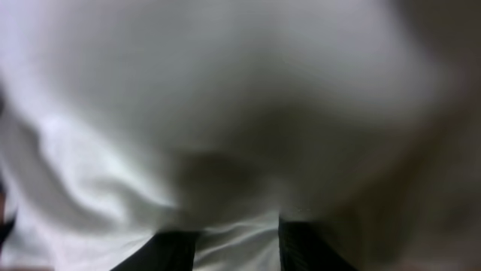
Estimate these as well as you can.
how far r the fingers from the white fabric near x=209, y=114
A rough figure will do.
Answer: The gap is 4cm.
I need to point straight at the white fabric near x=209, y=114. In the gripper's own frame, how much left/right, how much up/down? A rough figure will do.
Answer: It's 1cm left and 4cm up in the gripper's frame.
